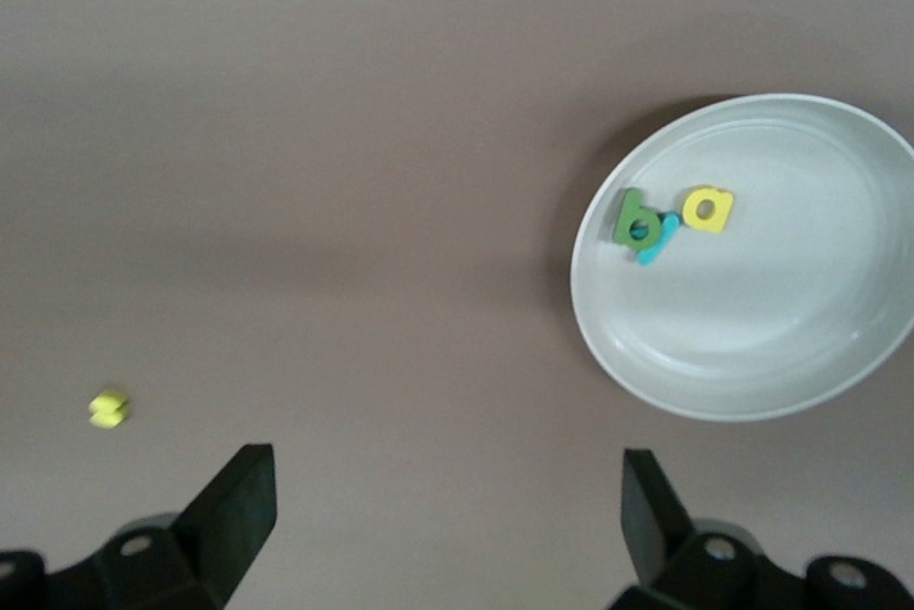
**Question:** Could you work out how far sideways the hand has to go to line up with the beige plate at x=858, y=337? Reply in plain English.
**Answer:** Just about 23.0 centimetres right.

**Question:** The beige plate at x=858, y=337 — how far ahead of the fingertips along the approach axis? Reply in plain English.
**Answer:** It's 18.3 centimetres.

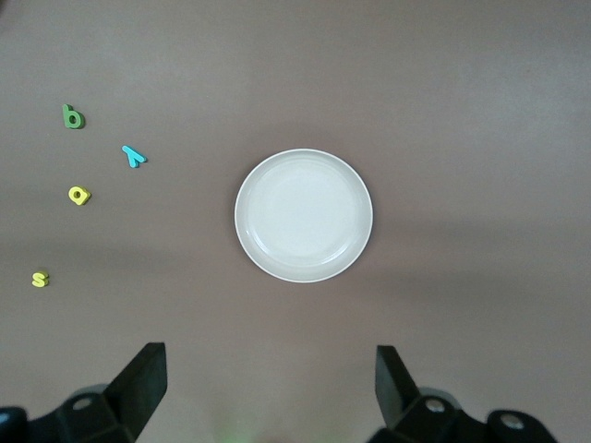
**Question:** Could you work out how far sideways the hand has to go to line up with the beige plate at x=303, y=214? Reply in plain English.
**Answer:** Just about 2.2 centimetres right.

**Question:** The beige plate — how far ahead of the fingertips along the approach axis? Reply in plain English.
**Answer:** It's 37.5 centimetres.

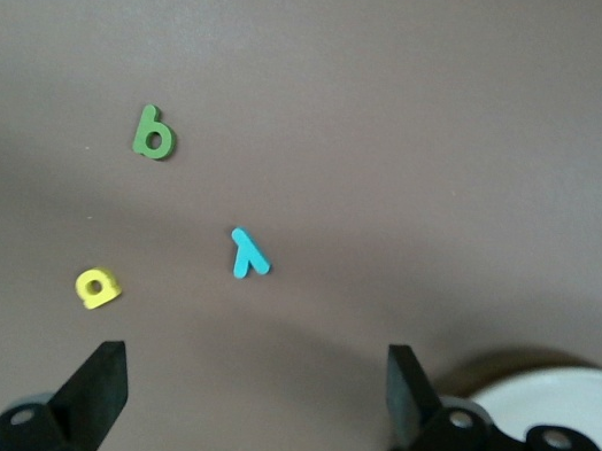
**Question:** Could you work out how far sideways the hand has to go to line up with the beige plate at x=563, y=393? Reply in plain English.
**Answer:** Just about 19.2 centimetres right.

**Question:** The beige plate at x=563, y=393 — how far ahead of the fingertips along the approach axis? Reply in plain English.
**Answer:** It's 11.5 centimetres.

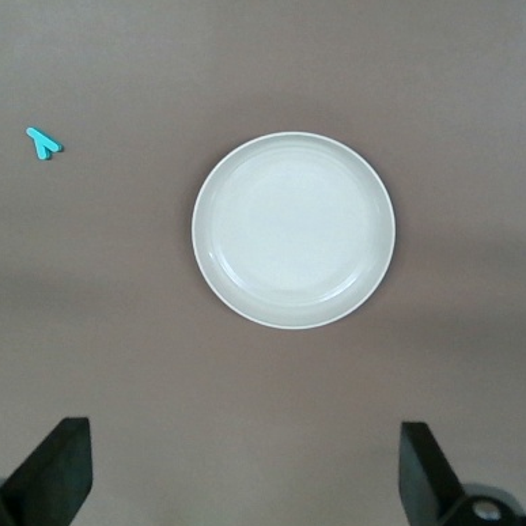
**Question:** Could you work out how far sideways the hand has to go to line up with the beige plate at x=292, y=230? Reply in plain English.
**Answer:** Just about 2.2 centimetres right.

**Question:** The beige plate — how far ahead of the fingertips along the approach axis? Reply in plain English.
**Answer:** It's 37.6 centimetres.

